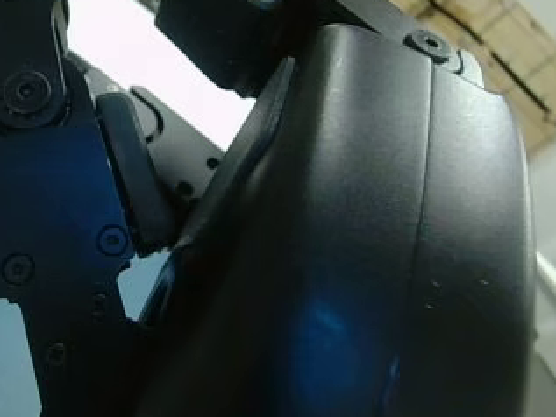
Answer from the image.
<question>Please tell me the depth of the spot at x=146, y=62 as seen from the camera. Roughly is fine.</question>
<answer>37 centimeters</answer>
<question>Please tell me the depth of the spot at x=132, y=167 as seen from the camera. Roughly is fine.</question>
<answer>8 centimeters</answer>
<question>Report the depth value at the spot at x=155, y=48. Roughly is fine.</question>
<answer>39 centimeters</answer>
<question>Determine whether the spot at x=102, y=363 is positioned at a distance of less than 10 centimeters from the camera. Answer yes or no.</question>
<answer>yes</answer>
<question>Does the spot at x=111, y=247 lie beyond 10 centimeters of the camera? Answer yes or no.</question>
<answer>no</answer>
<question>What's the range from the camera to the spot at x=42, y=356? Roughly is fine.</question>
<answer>7 centimeters</answer>
